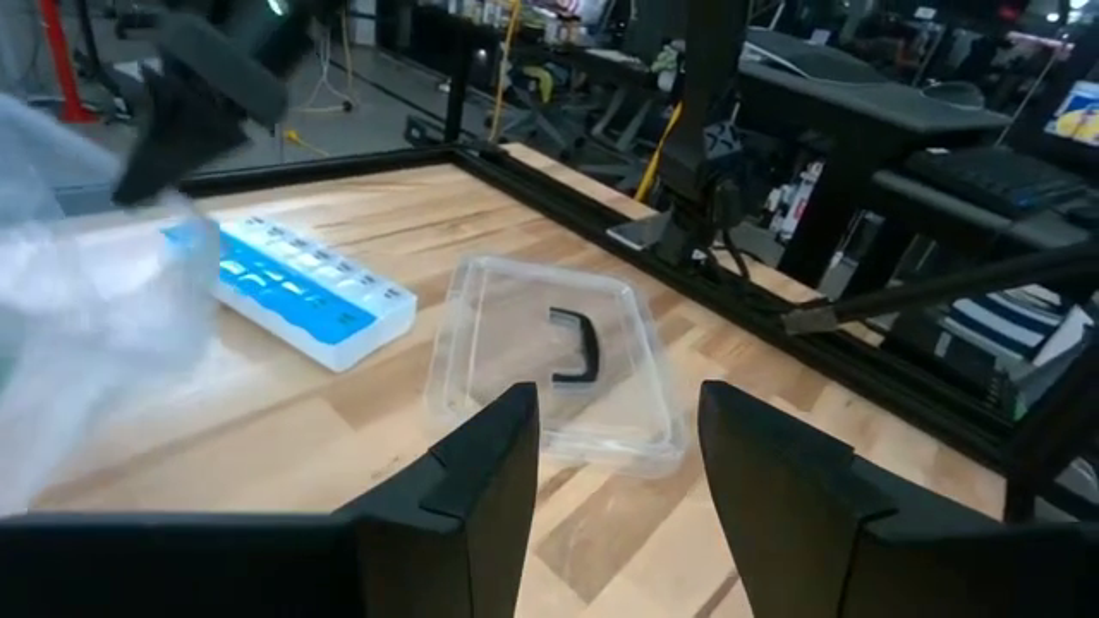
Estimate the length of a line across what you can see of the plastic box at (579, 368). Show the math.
Physical span ≈ 19.8 cm
Opposite edges: (436, 341), (669, 385)
Span in pixels = √((669 − 436)² + (385 − 341)²) = 237 px
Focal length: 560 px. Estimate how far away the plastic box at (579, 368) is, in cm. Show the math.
Depth = focal length × physical span ÷ span in pixels = 560 × 19.8 ÷ 237 = 46.8 cm
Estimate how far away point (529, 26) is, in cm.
212.1
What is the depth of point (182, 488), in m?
0.30
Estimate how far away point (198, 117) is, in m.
0.29
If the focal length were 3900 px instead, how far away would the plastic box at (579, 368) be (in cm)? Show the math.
Depth = focal length × physical span ÷ span in pixels = 3900 × 19.8 ÷ 237 = 325.8 cm
